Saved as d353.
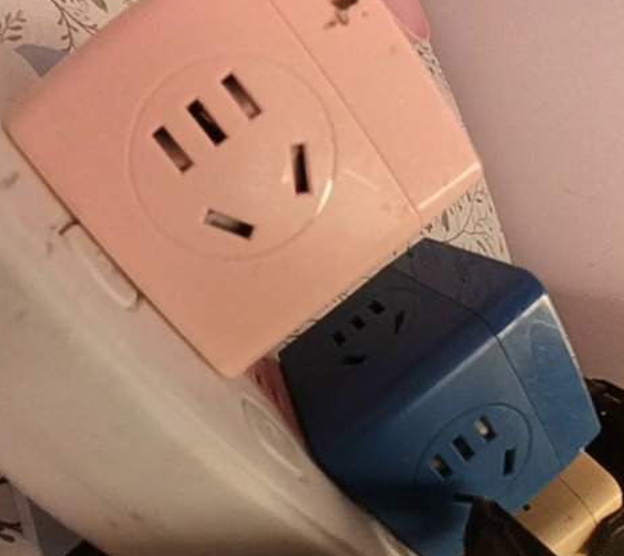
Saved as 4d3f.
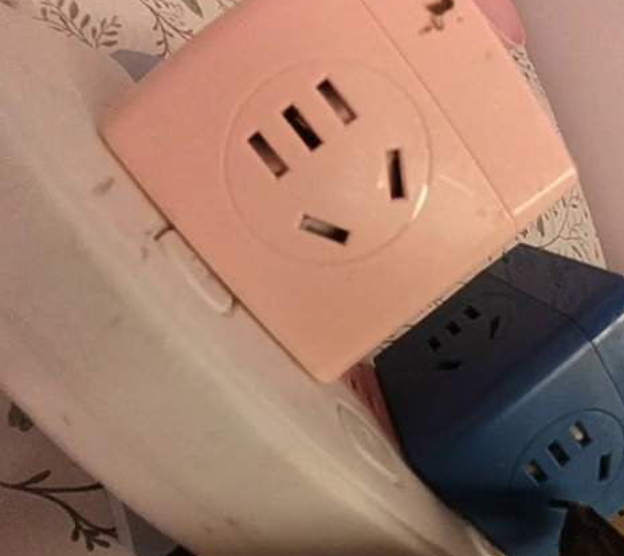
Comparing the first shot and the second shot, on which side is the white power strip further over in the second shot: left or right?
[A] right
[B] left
[A] right
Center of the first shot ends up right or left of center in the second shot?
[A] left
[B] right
[B] right
